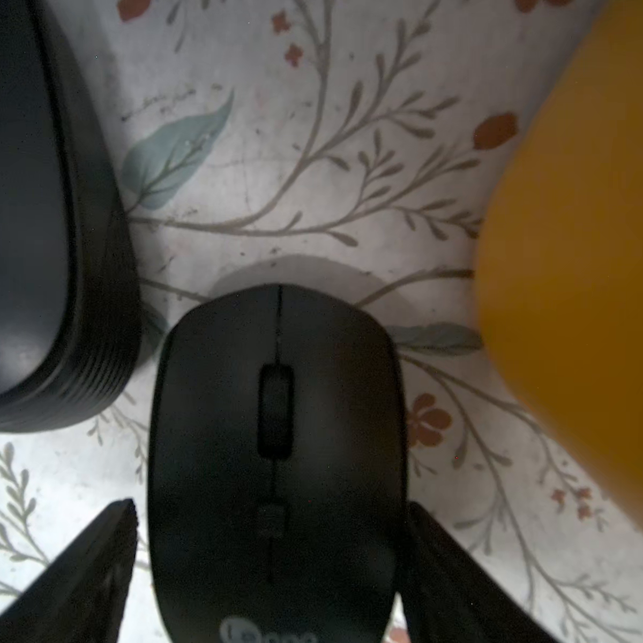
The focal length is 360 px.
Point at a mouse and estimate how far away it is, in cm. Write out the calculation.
Position in the image: (277, 456)
Opposite edges: (148, 463), (405, 463)
Apparent size = 405 - 148 = 257 px
Actual size ≈ 5.8 cm
Distance = focal length × actual size / apparent size = 360 × 5.8 / 257 = 8.1 cm
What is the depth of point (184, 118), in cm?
8.5
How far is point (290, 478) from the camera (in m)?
0.077
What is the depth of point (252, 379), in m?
0.078
